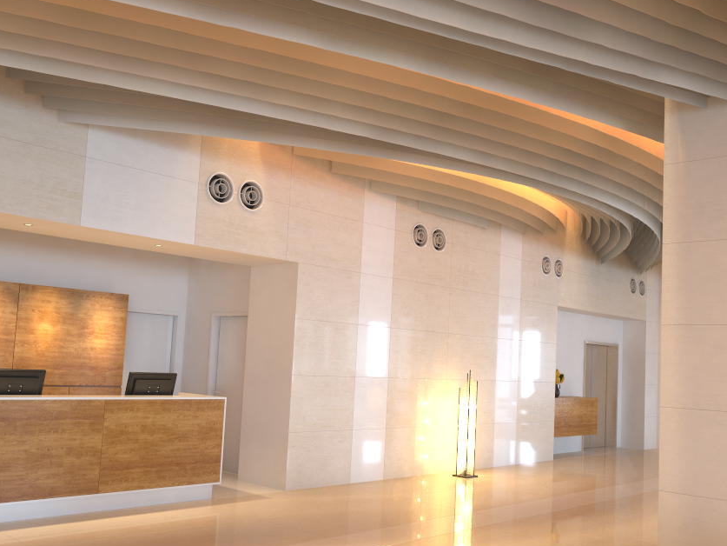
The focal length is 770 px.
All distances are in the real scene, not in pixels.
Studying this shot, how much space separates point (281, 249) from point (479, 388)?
4.15 m

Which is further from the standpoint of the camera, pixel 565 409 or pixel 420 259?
pixel 565 409

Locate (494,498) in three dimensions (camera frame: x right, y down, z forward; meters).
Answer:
(1.50, 2.58, 8.70)

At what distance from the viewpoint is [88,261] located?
993 centimetres

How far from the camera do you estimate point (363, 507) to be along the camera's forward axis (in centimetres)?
787

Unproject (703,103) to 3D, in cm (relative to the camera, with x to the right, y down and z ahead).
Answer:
(255, -128, 572)

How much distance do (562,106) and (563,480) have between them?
20.2 ft

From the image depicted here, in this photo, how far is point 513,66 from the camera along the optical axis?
18.4 feet

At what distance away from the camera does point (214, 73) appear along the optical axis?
6.11 metres

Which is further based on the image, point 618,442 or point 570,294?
point 618,442

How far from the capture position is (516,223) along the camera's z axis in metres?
12.0

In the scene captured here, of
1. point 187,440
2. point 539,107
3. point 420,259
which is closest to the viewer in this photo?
point 539,107

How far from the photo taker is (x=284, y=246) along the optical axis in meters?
8.84

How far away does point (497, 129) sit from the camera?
7441 mm

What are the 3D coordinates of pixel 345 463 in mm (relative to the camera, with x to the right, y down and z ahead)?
(-221, 2325, 9346)

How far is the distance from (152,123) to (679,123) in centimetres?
456

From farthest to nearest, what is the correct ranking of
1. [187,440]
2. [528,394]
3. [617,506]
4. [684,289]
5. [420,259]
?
[528,394], [420,259], [617,506], [187,440], [684,289]

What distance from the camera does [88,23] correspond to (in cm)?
564

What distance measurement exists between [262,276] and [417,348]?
2.39 m

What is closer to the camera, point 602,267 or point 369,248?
point 369,248

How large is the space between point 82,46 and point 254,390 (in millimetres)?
4665

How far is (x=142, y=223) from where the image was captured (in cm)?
760

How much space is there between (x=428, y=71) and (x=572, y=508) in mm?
5233
